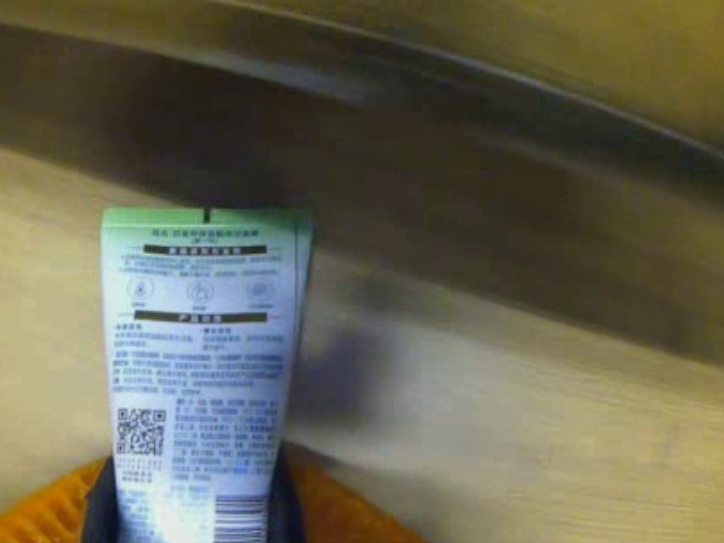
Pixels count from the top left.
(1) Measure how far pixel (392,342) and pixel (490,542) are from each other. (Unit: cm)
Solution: About 8.2 centimetres.
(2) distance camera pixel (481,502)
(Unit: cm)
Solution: About 16.7 centimetres.
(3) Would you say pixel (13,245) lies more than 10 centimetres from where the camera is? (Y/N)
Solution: Y.
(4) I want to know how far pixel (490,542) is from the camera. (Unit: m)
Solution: About 0.165 metres.
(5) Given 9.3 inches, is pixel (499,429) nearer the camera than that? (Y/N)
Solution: Y.
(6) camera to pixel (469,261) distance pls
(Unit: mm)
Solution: About 180 millimetres.
